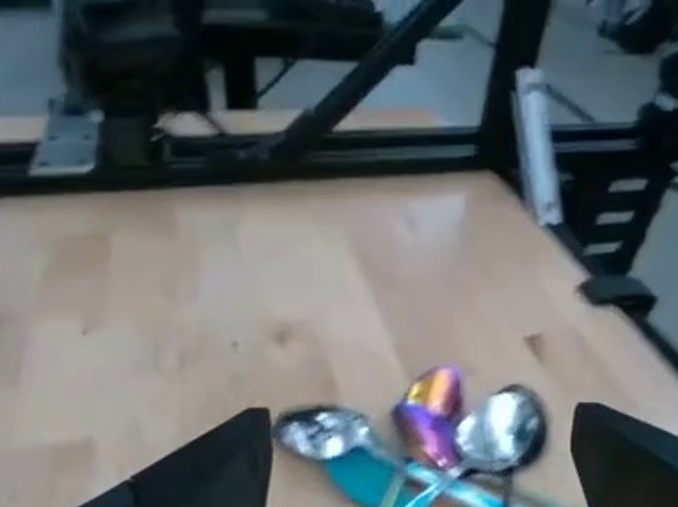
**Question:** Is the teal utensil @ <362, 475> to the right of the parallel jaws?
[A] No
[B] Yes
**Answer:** A

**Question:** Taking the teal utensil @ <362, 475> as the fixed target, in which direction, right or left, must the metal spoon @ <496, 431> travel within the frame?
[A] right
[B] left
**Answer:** B

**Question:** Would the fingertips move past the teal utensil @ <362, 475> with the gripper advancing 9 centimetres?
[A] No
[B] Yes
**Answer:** A

